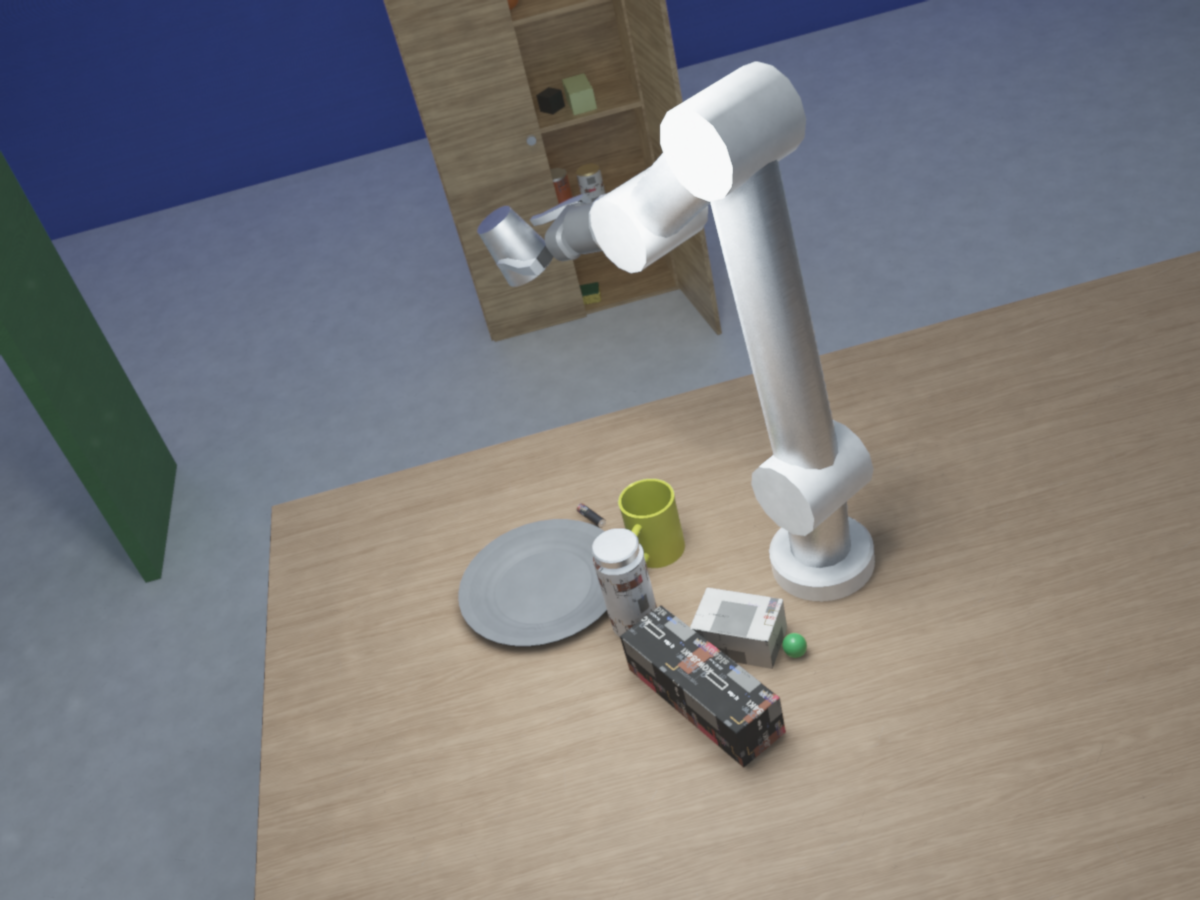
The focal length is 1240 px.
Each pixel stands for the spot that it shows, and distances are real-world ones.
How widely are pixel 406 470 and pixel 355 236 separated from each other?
2.587 meters

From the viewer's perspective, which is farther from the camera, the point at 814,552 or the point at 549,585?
the point at 549,585

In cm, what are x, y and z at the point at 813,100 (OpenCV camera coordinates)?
(75.3, -123.3, 439.0)

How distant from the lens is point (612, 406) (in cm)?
330.1

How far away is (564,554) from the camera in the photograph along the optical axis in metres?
1.692

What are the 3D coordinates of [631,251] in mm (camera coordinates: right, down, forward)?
(38, -240, 1506)

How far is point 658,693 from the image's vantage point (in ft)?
4.854

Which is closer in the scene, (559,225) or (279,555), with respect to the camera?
(559,225)

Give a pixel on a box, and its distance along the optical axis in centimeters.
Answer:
(704, 685), 139.9 centimeters

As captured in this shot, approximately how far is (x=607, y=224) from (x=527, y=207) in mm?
1929

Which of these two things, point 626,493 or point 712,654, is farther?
point 626,493

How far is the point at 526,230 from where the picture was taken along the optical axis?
171.0cm

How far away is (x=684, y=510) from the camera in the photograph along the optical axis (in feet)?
5.627

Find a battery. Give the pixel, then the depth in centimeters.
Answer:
(591,515), 172.5 centimeters

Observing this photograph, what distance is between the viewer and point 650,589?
1.522 meters

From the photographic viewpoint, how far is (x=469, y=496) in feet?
6.003

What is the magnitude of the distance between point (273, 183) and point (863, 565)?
3790mm

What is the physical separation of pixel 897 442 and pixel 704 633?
1.466 ft

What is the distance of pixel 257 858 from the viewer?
56.03 inches
